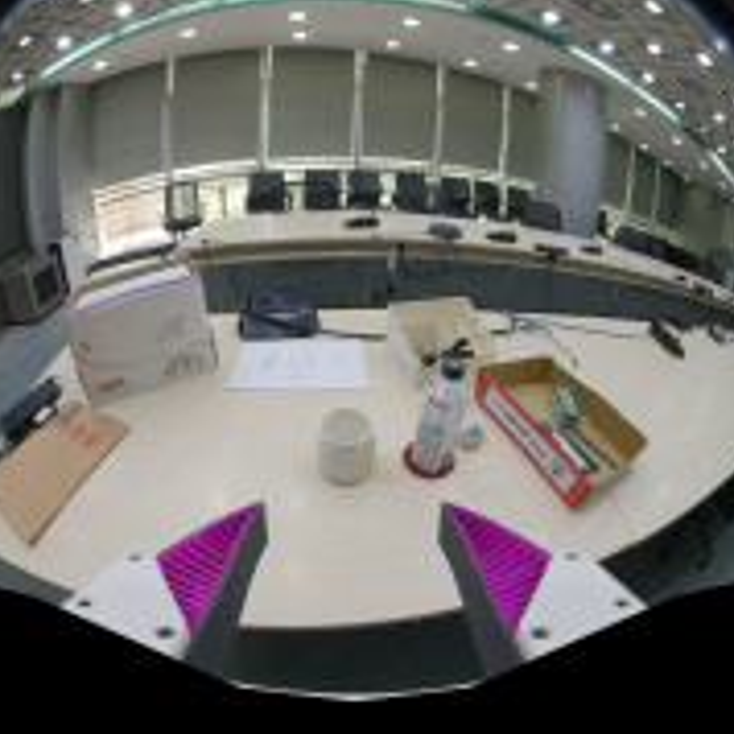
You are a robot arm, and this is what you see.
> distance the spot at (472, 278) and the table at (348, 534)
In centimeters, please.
Roughly 219.2 centimeters in a straight line.
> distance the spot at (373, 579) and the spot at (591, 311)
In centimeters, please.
Roughly 308.0 centimeters in a straight line.
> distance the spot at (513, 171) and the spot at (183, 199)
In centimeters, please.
Roughly 551.4 centimeters in a straight line.
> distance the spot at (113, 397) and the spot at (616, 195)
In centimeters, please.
Roughly 892.2 centimeters in a straight line.
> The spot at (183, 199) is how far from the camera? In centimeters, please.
Close to 408.0 centimeters.
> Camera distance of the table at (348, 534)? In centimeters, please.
45.8 centimeters or so.
